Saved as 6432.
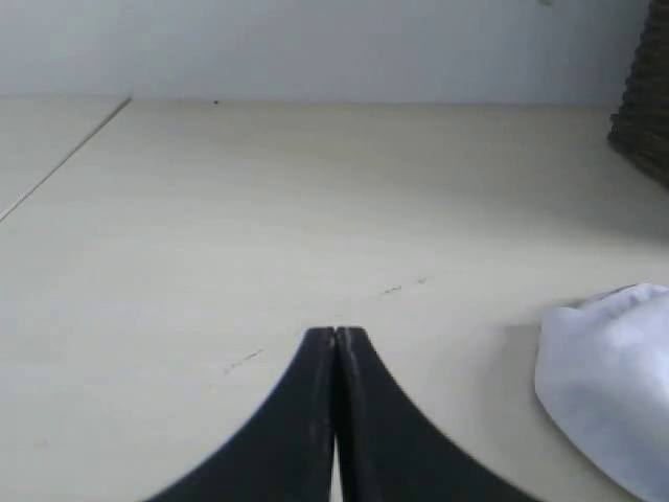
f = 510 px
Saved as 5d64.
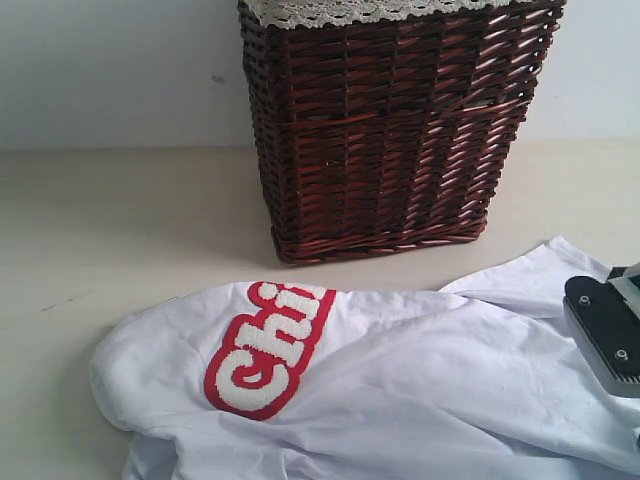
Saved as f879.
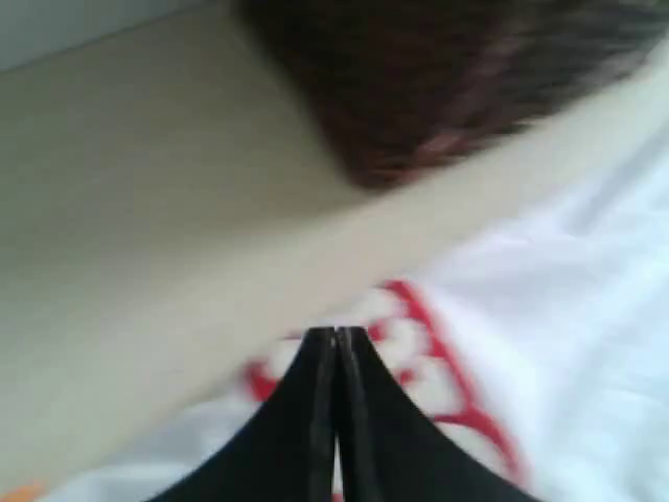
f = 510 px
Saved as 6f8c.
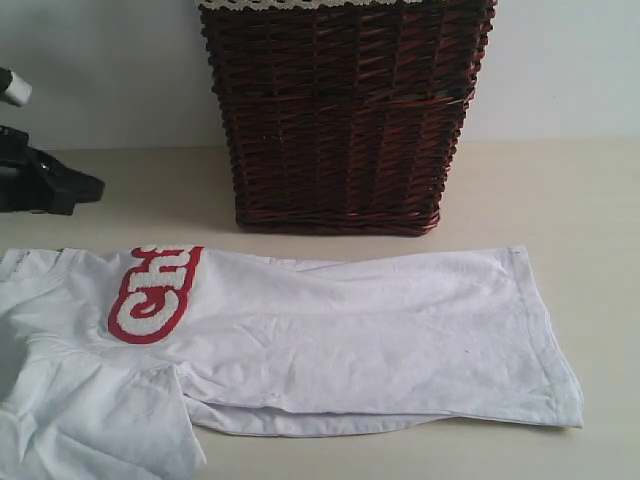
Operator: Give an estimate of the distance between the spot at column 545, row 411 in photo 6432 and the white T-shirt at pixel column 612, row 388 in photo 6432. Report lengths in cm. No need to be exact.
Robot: 4 centimeters
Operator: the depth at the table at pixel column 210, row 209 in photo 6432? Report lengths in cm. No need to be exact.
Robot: 47 centimeters
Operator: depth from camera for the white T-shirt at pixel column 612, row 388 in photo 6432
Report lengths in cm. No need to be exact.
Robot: 30 centimeters
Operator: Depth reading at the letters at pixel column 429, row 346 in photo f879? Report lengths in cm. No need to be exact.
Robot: 28 centimeters
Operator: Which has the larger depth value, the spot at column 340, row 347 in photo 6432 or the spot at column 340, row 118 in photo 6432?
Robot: the spot at column 340, row 118 in photo 6432
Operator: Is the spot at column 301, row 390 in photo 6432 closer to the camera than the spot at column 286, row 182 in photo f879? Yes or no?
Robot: yes
